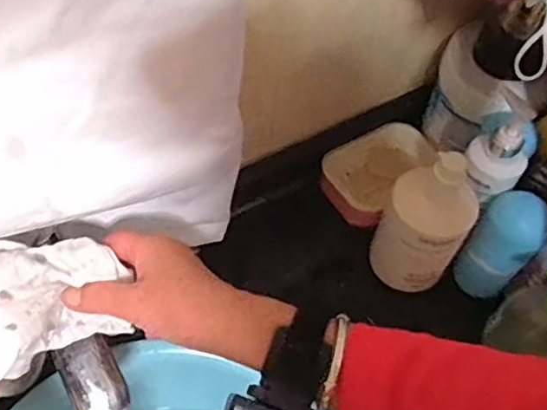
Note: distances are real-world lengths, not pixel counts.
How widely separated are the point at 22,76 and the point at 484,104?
0.44 meters

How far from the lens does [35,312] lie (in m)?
0.36

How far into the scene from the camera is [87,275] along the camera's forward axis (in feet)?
1.28

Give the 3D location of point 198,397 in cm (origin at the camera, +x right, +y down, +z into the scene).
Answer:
(-7.8, 20.0, 60.8)

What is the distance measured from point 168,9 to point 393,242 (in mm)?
325

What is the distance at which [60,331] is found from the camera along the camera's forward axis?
1.293 ft

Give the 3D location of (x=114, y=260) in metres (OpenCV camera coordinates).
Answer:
(-0.110, 0.039, 0.405)

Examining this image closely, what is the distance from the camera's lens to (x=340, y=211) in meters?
0.66

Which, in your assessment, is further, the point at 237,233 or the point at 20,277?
the point at 237,233

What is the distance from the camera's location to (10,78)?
33.0 centimetres

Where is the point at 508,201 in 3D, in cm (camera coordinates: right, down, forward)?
(20.5, -0.3, 53.5)

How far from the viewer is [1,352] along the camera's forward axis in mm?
350

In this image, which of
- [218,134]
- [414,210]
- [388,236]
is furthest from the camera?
[388,236]

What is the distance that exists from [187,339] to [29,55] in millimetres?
192

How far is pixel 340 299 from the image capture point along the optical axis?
62.3 cm

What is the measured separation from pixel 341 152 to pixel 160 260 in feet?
1.10

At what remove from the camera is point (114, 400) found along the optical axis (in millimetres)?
432

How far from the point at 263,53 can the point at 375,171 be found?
0.21 meters

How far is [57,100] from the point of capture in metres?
0.36

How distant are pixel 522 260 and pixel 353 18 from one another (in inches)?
10.52

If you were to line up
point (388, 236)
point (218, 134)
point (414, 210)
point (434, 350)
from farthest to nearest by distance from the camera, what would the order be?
point (388, 236) > point (414, 210) > point (218, 134) > point (434, 350)

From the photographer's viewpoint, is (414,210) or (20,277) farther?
(414,210)

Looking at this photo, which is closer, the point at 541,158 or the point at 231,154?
the point at 231,154
